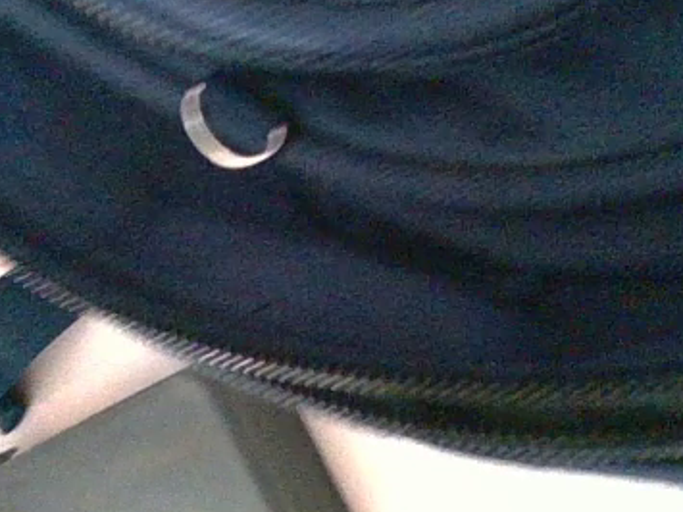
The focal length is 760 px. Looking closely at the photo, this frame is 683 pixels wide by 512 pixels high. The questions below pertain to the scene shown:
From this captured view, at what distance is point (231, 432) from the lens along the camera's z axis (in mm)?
162

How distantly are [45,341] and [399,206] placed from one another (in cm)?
12.2

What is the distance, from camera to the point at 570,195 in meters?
0.13

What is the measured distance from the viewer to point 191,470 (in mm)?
168

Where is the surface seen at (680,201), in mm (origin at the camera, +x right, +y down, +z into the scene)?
(54, -8, 124)

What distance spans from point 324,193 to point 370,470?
0.225ft

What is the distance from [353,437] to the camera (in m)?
0.17

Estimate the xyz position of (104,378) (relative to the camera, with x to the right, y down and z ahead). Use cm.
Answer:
(-6.6, 3.4, 20.7)

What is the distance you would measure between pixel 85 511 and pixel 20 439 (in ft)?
0.18

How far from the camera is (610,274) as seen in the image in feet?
0.42

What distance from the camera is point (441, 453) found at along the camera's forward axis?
0.531ft

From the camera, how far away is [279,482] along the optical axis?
0.16 metres

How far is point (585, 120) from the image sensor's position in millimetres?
127

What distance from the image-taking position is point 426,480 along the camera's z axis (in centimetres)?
16.5

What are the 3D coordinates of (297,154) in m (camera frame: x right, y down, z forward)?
(-0.008, -0.018, 0.141)

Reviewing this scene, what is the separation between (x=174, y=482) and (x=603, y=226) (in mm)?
109

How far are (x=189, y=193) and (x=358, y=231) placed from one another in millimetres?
33

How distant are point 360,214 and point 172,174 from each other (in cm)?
3.7
